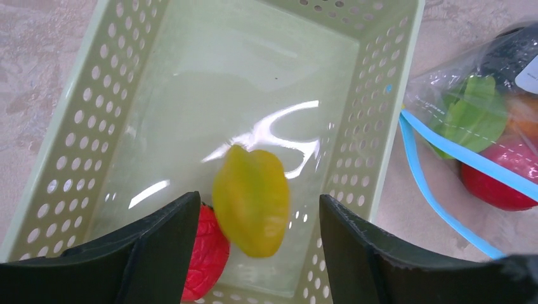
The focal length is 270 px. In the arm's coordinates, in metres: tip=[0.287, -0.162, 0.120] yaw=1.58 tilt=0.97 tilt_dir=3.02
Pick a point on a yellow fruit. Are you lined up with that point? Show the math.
Yellow fruit: pixel (250, 199)
Where the gripper would land if lowered straight down: (255, 197)
Error right in the image: about -0.003 m
Error up in the image: about -0.001 m
Image right, in the arm's axes = (cos(yaw), sin(yaw)) = (cos(1.58), sin(1.58)) = (-0.009, 1.000)
Image up, in the arm's axes = (-sin(yaw), cos(yaw)) = (-1.000, -0.009)
Move = error right * image right + error up * image up = -0.003 * (-0.009, 1.000) + (-0.001) * (-1.000, -0.009) = (0.001, -0.003) m
New position = tip + move = (0.287, -0.162) + (0.001, -0.003) = (0.288, -0.165) m
Distance to move = sqrt(0.001^2 + (-0.003)^2) = 0.003 m
Lined up (within 0.02 m)? 0.003 < 0.02, so yes
